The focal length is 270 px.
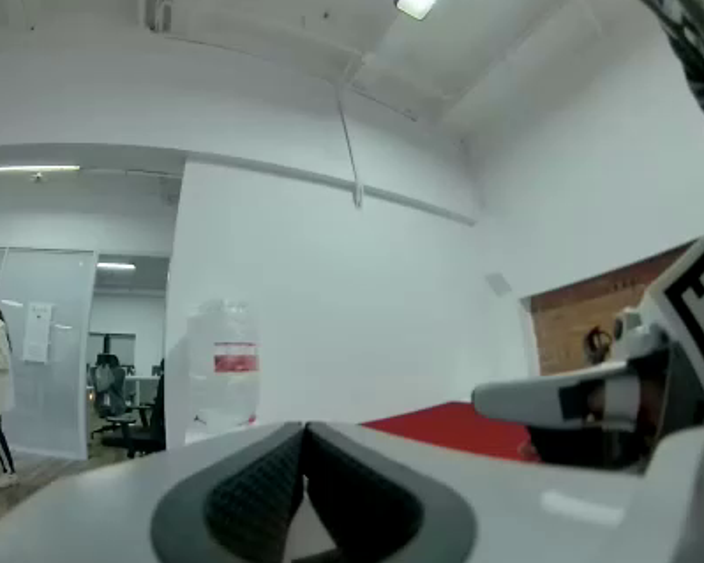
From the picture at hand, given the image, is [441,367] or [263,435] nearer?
[263,435]

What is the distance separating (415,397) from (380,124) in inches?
77.42

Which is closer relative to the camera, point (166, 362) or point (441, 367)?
point (166, 362)

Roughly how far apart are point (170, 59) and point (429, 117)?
2.205m

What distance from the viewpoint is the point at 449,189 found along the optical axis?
219.1cm

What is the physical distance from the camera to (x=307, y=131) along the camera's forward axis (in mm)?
1545

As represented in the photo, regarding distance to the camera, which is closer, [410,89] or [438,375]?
[438,375]

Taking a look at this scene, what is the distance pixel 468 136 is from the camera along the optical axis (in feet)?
8.488

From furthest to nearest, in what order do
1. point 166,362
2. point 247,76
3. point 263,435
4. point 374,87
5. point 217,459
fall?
point 374,87, point 247,76, point 166,362, point 263,435, point 217,459

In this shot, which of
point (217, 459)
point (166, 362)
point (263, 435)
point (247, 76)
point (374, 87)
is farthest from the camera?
point (374, 87)

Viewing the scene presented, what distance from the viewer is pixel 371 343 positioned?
4.696 feet

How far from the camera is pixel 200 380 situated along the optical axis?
0.737 meters

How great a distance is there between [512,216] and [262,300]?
2.150 meters

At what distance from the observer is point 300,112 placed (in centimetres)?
157.3

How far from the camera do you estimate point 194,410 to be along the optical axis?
74.1 centimetres

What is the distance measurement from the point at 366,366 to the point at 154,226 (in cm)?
288.5

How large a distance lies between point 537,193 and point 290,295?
6.919ft

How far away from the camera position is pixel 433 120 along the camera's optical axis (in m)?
2.391

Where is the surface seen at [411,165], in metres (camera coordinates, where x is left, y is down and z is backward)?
(-0.480, -0.894, -2.002)

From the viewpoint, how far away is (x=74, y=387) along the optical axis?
1706 millimetres

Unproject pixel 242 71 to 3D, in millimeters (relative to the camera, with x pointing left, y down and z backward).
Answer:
(667, -1436, -1432)

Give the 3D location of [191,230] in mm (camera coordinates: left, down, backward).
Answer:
(716, -243, -1053)

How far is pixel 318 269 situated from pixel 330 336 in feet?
1.143
